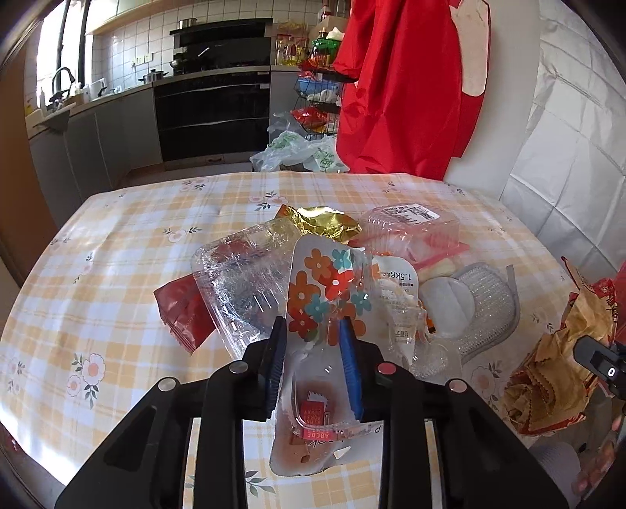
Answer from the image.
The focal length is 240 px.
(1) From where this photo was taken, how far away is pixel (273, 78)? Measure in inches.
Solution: 51.8 in.
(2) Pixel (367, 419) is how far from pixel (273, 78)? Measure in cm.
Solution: 184.5 cm.
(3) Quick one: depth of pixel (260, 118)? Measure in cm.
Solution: 154.2 cm.
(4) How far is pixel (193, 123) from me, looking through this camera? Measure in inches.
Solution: 56.6 in.
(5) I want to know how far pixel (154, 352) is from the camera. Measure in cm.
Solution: 18.8 cm.
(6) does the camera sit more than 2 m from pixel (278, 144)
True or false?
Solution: False.
